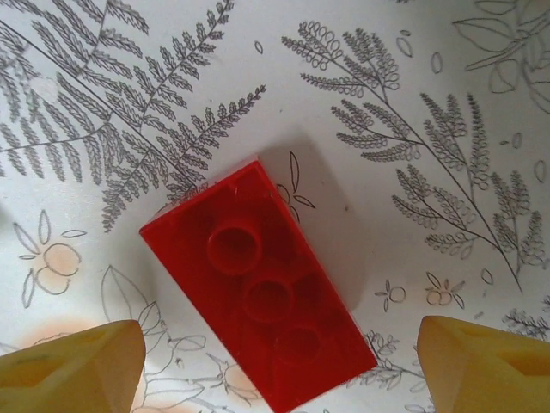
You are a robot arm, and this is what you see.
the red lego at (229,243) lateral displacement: left 0.013 meters
